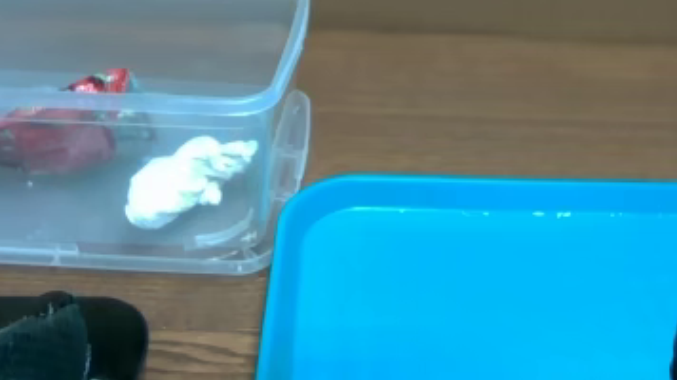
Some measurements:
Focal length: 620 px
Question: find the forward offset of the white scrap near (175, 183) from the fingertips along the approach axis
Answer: about 188mm

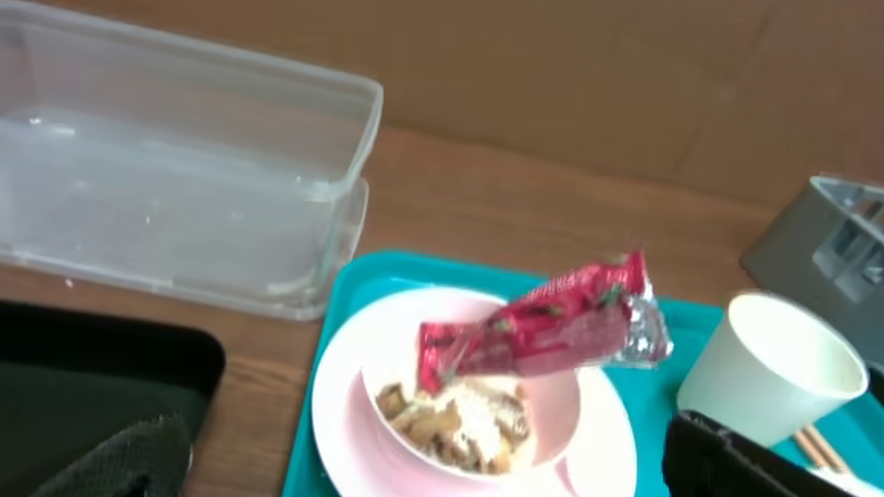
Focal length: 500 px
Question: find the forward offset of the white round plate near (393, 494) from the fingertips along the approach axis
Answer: about 98mm

